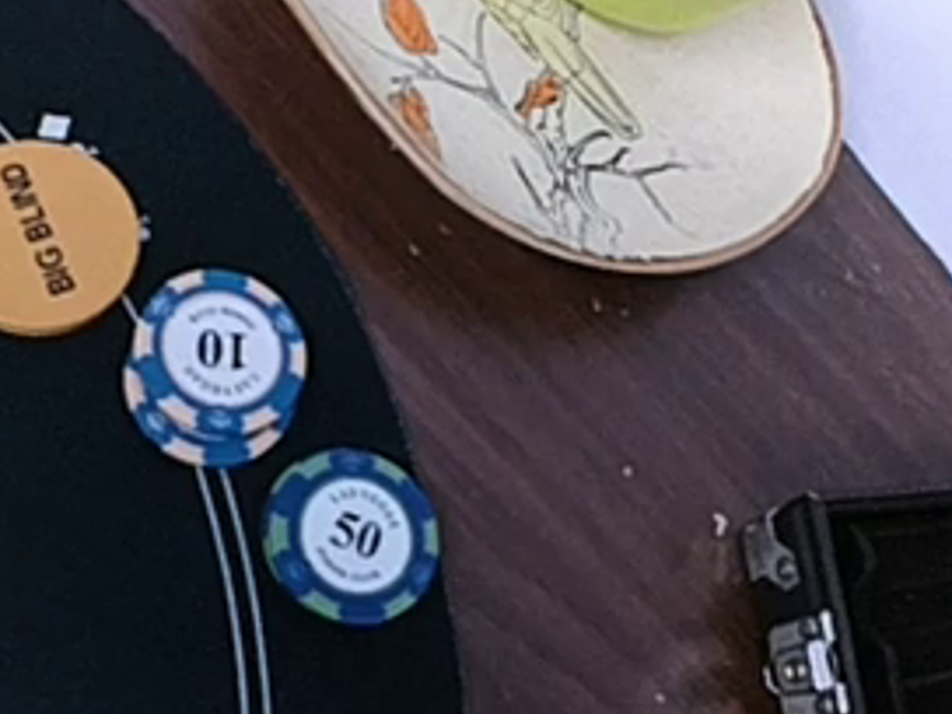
Input: How much distance separates the camera from the orange disc?
A. 25.4 cm B. 44.1 cm
Output: A
Input: Ignore everything else; how wide is the blue-white chip at pixel (348,533)?
A. 4.1 cm B. 2.4 cm
Output: A
Input: How far back from the lens is the blue-white chip at pixel (348,533)?
A. 26.4 cm B. 47.0 cm
Output: A
